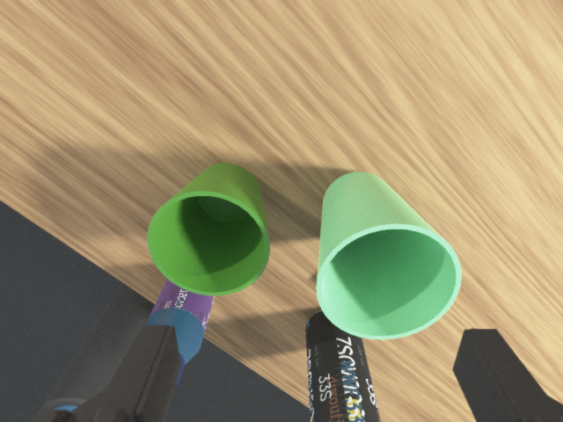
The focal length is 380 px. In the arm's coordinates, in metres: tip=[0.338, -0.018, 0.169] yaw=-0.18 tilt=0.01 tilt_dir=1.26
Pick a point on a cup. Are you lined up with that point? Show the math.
Cup: pixel (381, 264)
Spot straight below the gripper: (301, 160)
Error right in the image ≈ 0.061 m
Error up in the image ≈ -0.066 m
Image right, in the arm's axes = (cos(yaw), sin(yaw)) = (cos(-0.18), sin(-0.18)) = (0.984, -0.179)
Image up, in the arm's axes = (-sin(yaw), cos(yaw)) = (0.179, 0.984)
Move = error right · image right + error up · image up = 0.061 · (0.984, -0.179) + (-0.066) · (0.179, 0.984) = (0.048, -0.076) m
Goal = tip + move = (0.338, -0.018) + (0.048, -0.076) = (0.386, -0.094) m
Length of the move = √(0.048² + (-0.076)²) = 0.090 m
Lined up (within 0.02 m)? 0.090 ≥ 0.02, so no
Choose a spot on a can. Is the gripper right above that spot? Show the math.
Can: pixel (338, 374)
Spot straight below the gripper: (301, 160)
Error right in the image ≈ 0.029 m
Error up in the image ≈ -0.148 m
Image right, in the arm's axes = (cos(yaw), sin(yaw)) = (cos(-0.18), sin(-0.18)) = (0.984, -0.179)
Image up, in the arm's axes = (-sin(yaw), cos(yaw)) = (0.179, 0.984)
Move = error right · image right + error up · image up = 0.029 · (0.984, -0.179) + (-0.148) · (0.179, 0.984) = (0.002, -0.151) m
Goal = tip + move = (0.338, -0.018) + (0.002, -0.151) = (0.340, -0.169) m
Length of the move = √(0.002² + (-0.151)²) = 0.151 m
Lined up (within 0.02 m)? 0.151 ≥ 0.02, so no
